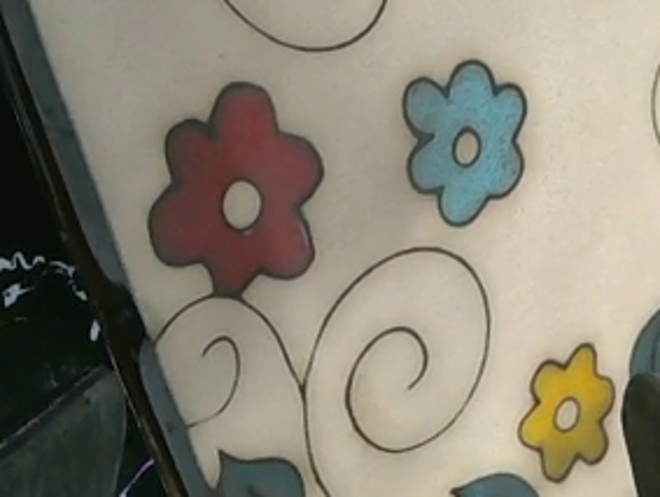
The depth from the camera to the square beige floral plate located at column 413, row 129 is 7.5 inches.
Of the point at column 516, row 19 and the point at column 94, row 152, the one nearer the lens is the point at column 94, row 152.
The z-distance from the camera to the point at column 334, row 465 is 7.5 inches.
